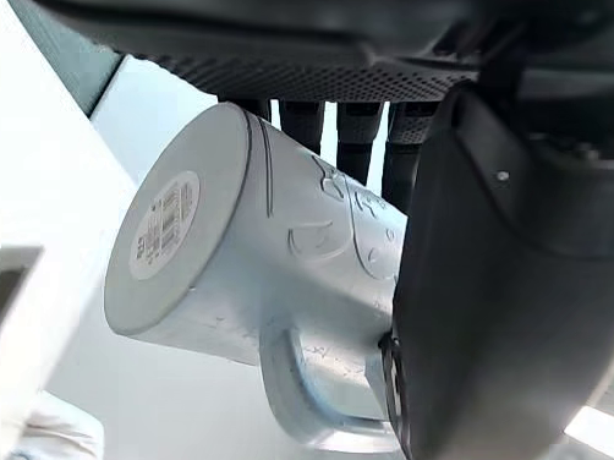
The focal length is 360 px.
The span of the cup seen at (240, 251) from edge to edge is 0.054 m.
The depth of the cup seen at (240, 251) is 0.074 m.
The physical length of the cup seen at (240, 251) comes to roughly 0.079 m.
